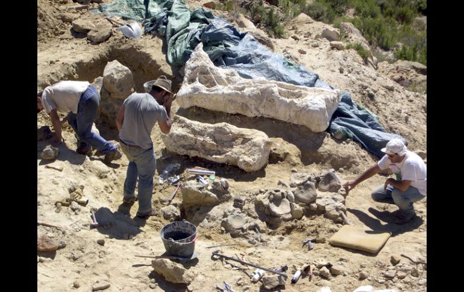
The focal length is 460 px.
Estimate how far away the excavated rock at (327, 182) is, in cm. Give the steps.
Edges: (317, 185), (341, 185)
True size parallel to the image plane ≈ 32.0 cm
Size in pixels = 341 − 317 = 24 px
Distance = focal length × true size / size in pixels = 460 × 32.0 / 24 = 613.3 cm
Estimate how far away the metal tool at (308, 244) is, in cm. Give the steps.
Edges: (302, 241), (316, 241)
True size parallel to the image plane ≈ 15.0 cm
Size in pixels = 316 − 302 = 14 px
Distance = focal length × true size / size in pixels = 460 × 15.0 / 14 = 492.9 cm
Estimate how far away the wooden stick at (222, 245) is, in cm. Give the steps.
Edges: (205, 247), (236, 243)
True size parallel to the image plane ≈ 34.6 cm
Size in pixels = √((236 − 205)² + (247 − 243)²) = 31 px
Distance = focal length × true size / size in pixels = 460 × 34.6 / 31 = 513.4 cm
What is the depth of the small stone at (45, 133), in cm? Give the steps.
Edges: (37, 133), (52, 133)
True size parallel to the image plane ≈ 21.3 cm
Size in pixels = 52 − 37 = 15 px
Distance = focal length × true size / size in pixels = 460 × 21.3 / 15 = 653.2 cm
